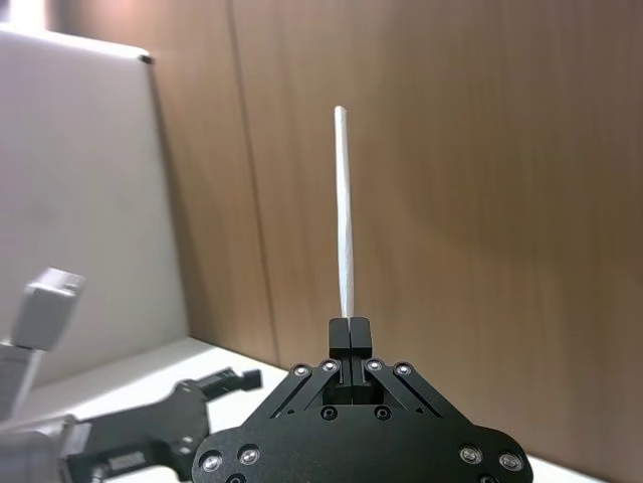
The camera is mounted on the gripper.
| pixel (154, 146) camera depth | 93 cm. |
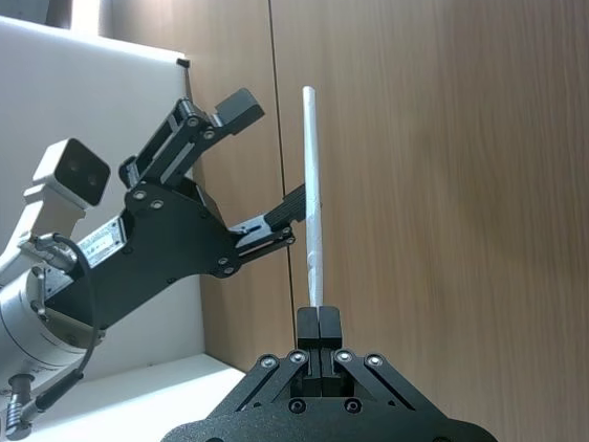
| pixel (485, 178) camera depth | 41 cm. |
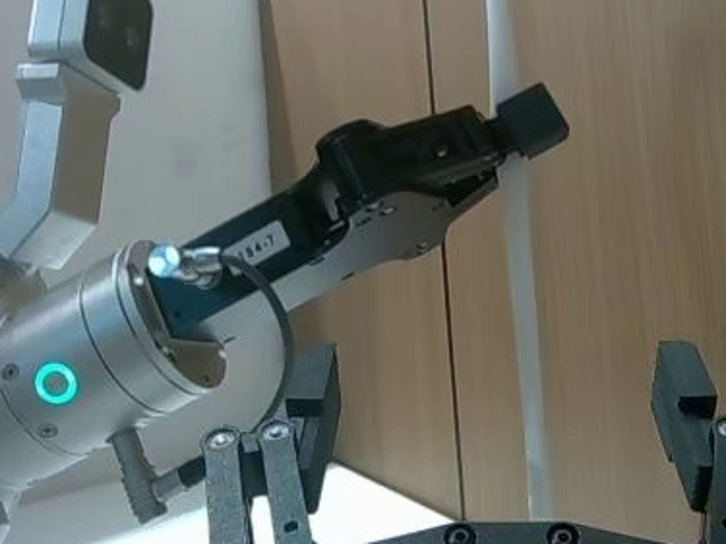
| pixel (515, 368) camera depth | 62 cm. |
